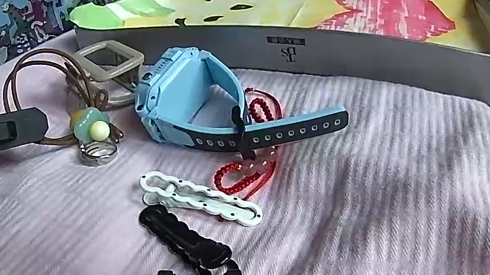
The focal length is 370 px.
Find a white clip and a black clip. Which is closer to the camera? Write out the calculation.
White clip: at (199, 199), depth ~ 16.6 cm
Black clip: at (185, 243), depth ~ 14.1 cm
Compare the depths: 14.1 < 16.6
Answer: black clip
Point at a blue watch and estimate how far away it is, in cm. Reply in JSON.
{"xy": [191, 100], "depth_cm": 20.3}
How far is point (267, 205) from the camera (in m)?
0.16
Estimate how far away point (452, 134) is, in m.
0.14
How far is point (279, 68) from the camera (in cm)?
21.8
